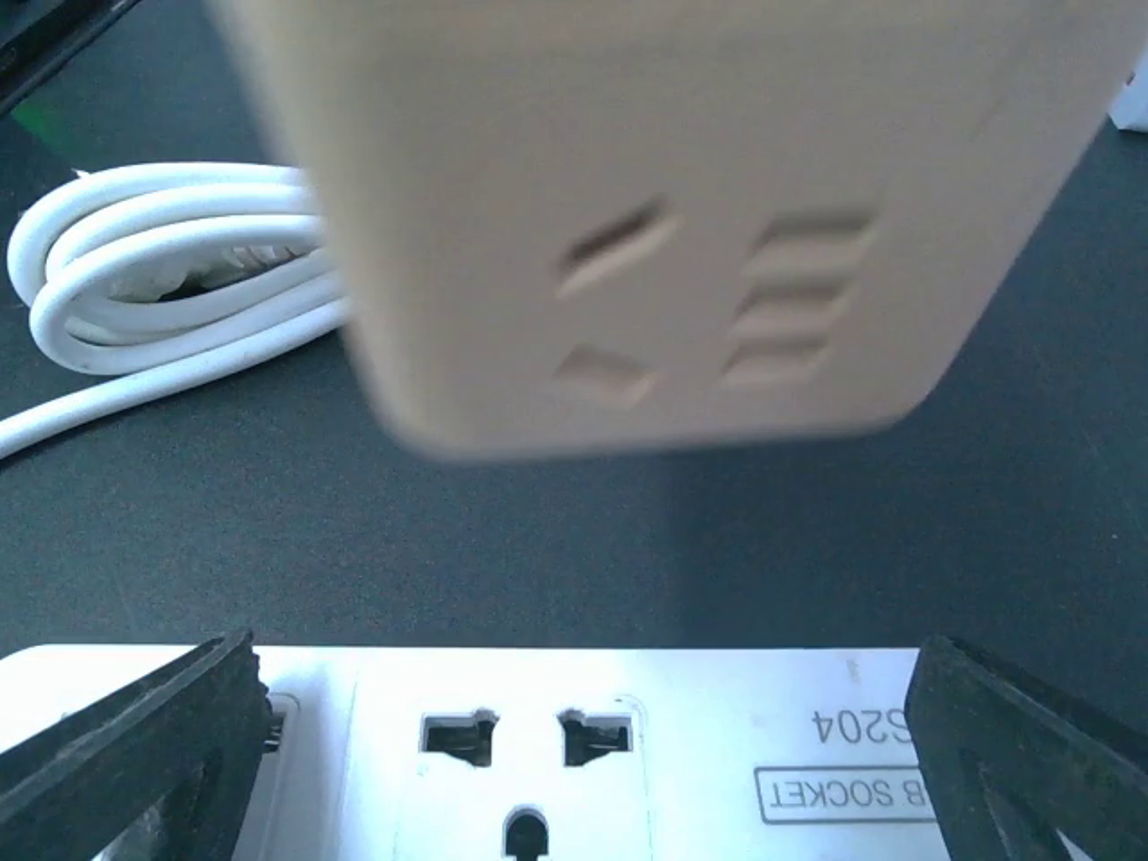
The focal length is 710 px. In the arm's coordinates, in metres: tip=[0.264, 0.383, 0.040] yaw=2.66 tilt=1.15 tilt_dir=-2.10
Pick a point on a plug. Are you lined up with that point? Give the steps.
Plug: pixel (682, 198)
Spot straight below the gripper: (587, 677)
Gap right in the picture: about -0.002 m
Gap up in the picture: about 0.001 m
Picture right, in the arm's axes = (cos(yaw), sin(yaw)) = (cos(2.66), sin(2.66)) = (-0.886, 0.463)
Picture up, in the arm's axes = (-sin(yaw), cos(yaw)) = (-0.463, -0.886)
Move = gap right * picture right + gap up * picture up = -0.002 * (-0.886, 0.463) + 0.001 * (-0.463, -0.886) = (0.001, -0.002) m
New position = tip + move = (0.264, 0.383) + (0.001, -0.002) = (0.265, 0.381) m
Length of the move = sqrt(0.001^2 + (-0.002)^2) = 0.002 m
Lined up (within 0.02 m)? 0.002 < 0.02, so yes
